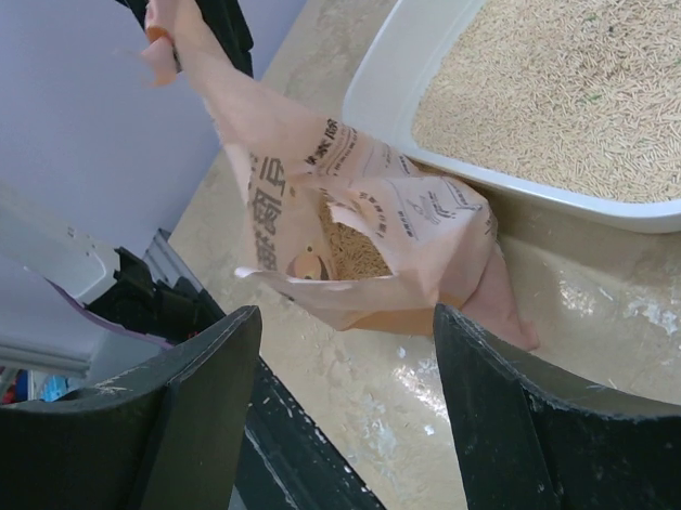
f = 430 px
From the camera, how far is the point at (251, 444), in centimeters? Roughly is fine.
45 centimeters

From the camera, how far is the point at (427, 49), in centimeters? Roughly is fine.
47 centimeters

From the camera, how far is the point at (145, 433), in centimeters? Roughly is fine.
7 centimeters

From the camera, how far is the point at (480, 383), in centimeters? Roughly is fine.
9 centimeters

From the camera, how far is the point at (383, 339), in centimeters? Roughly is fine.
39 centimeters

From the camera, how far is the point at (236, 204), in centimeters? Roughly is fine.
68 centimeters

